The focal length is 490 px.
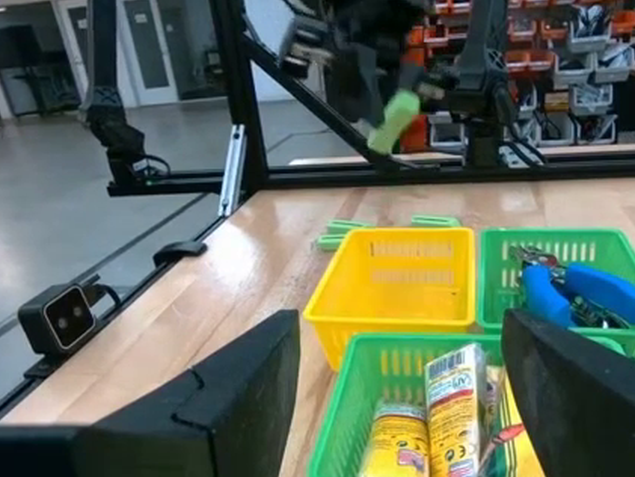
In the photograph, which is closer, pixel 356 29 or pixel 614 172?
pixel 356 29

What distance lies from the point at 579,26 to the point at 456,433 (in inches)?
90.97

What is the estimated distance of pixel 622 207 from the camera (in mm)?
567

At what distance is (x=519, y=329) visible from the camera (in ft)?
0.31

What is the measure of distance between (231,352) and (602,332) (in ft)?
0.86

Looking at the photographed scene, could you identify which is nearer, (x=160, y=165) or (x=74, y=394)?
(x=74, y=394)

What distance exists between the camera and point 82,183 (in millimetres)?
4295

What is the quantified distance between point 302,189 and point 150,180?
30.2 centimetres

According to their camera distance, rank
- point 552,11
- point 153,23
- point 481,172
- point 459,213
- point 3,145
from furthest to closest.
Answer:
point 3,145 > point 153,23 > point 552,11 > point 481,172 > point 459,213

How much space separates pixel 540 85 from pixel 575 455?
7.960ft

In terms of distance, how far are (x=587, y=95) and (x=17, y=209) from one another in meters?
3.94

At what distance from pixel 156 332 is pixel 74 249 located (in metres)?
2.85

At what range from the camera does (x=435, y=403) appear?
26.0 centimetres

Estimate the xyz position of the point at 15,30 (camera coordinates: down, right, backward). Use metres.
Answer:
(-1.875, -2.718, -4.601)

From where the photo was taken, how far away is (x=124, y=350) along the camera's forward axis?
434 millimetres

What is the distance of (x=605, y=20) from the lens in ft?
6.55

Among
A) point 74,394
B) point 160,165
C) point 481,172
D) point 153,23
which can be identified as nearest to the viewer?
point 74,394

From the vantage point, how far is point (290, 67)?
0.46 metres

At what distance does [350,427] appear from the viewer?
25.7 cm

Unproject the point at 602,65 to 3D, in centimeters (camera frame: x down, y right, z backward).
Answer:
(-75.9, 125.4, -206.5)

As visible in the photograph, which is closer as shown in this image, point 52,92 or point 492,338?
point 492,338

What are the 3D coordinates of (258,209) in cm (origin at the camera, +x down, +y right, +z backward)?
(-4.3, -8.6, -73.9)

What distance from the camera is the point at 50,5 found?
452.0 centimetres
